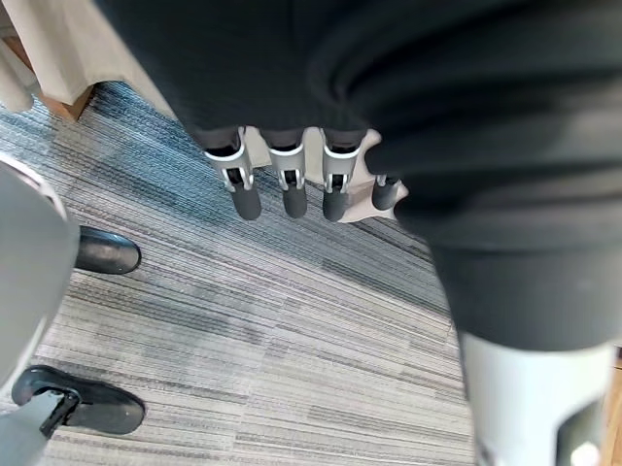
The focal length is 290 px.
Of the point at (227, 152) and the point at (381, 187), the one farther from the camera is the point at (381, 187).
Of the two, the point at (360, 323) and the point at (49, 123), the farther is the point at (360, 323).
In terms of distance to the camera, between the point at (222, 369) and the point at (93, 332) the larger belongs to the point at (222, 369).
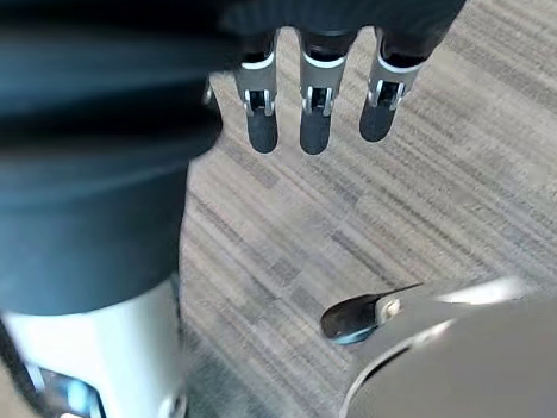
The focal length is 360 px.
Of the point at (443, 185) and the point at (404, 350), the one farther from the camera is the point at (443, 185).
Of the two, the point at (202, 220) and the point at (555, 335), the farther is the point at (202, 220).
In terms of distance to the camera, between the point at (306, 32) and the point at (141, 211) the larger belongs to the point at (306, 32).
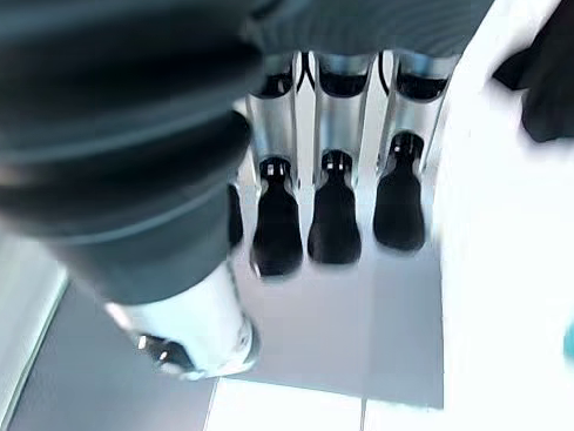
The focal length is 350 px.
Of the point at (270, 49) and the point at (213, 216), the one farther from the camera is the point at (213, 216).
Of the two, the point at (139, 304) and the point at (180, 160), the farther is the point at (139, 304).
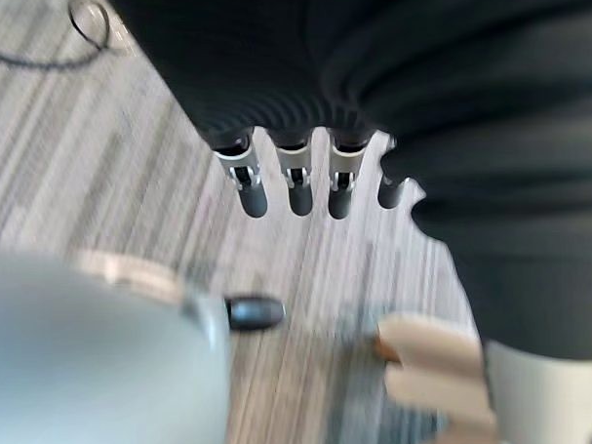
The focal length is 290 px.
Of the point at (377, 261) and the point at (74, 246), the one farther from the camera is the point at (377, 261).
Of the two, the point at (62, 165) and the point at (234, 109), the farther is the point at (62, 165).
